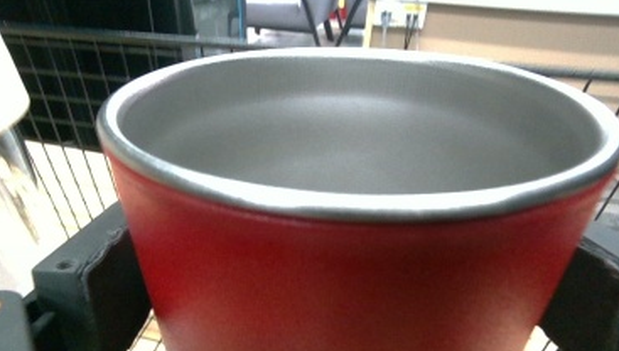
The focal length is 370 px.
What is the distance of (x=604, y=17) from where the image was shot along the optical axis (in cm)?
116.7

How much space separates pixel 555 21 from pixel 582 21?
76mm

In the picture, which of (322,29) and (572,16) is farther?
(322,29)

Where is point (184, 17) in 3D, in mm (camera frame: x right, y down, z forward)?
(-407, -514, 1187)

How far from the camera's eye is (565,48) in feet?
4.018

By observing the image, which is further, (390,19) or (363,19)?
(363,19)

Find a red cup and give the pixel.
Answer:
(348, 284)

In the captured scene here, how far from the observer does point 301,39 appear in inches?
129.34

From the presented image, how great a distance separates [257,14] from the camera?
9.614 ft

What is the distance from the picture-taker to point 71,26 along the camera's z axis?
1122mm

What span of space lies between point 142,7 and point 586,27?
1368mm

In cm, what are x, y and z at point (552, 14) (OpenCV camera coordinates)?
(77.0, -51.1, 118.5)

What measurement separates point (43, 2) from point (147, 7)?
0.321m

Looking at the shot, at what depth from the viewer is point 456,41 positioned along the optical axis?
1270 millimetres

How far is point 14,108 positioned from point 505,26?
4.669ft

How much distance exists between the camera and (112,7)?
1.069 metres

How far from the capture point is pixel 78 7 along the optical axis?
109.1cm
